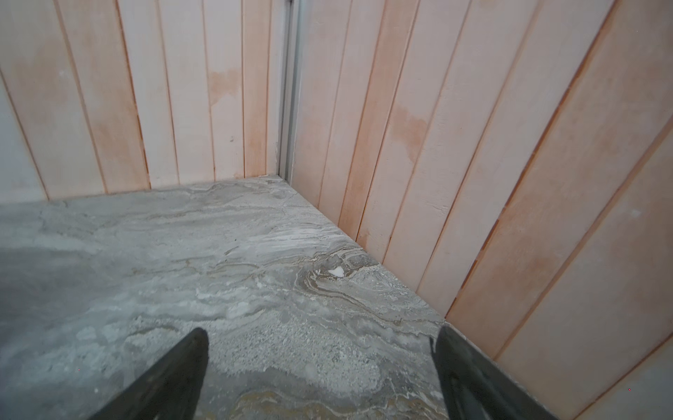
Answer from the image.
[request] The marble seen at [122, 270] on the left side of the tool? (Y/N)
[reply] Y
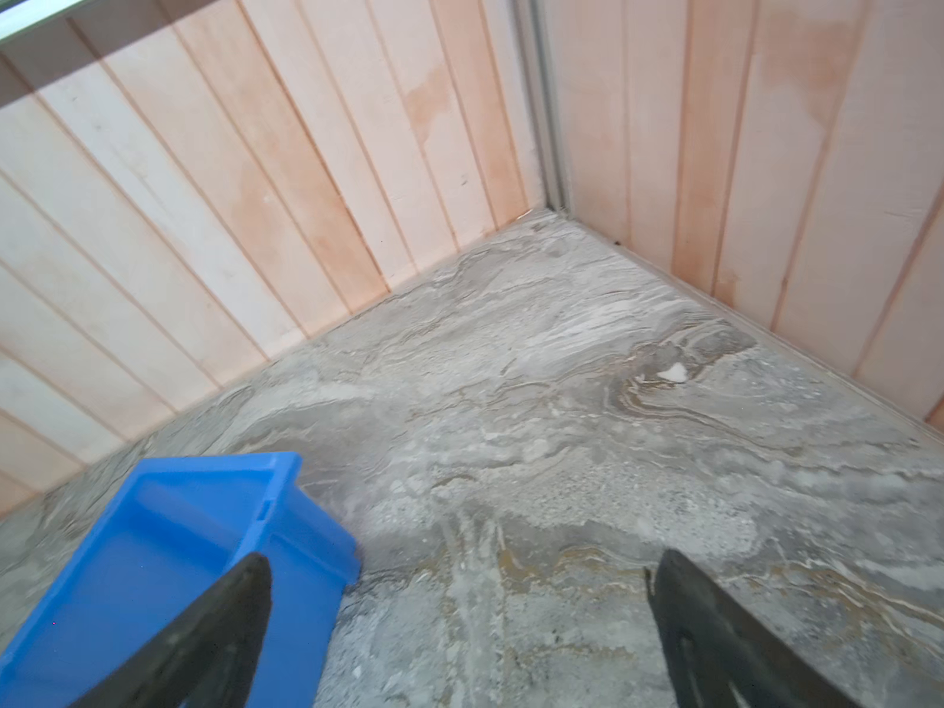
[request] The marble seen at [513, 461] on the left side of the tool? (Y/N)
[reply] N
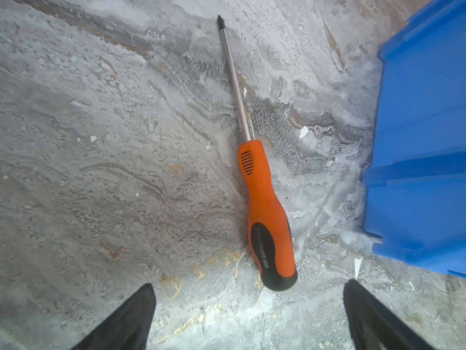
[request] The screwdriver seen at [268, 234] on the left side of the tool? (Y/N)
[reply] N
